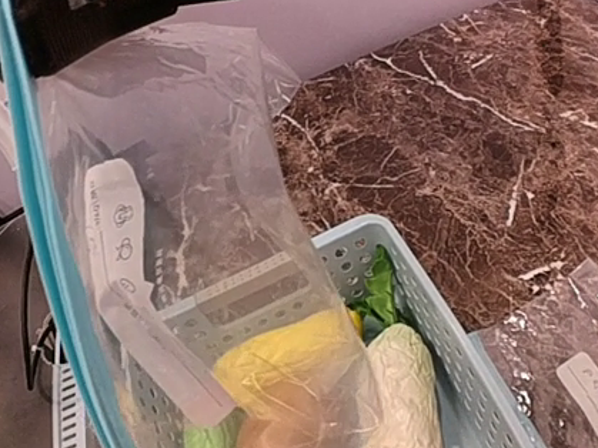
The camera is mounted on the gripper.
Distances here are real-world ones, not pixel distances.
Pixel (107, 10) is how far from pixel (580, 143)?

45.9 centimeters

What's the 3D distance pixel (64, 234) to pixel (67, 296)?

1.1 centimeters

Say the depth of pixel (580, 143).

42.5 centimeters

